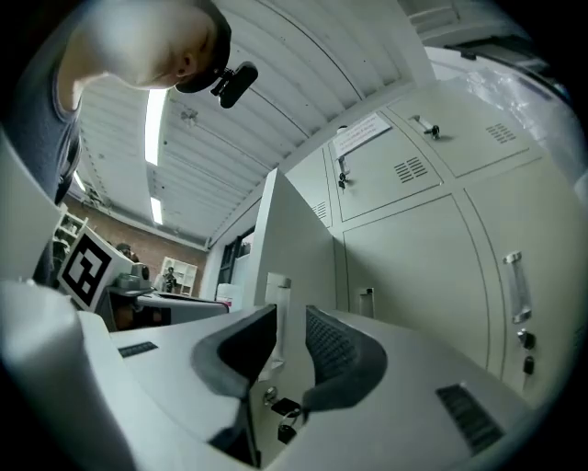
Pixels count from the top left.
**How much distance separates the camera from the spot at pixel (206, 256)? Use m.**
4.172 metres

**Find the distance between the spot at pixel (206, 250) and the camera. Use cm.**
412.3 centimetres

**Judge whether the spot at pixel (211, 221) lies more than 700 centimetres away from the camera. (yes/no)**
No

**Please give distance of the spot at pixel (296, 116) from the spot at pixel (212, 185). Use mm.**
1762 millimetres

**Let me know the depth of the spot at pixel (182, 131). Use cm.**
125.0 centimetres

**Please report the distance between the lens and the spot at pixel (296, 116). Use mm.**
1230 millimetres

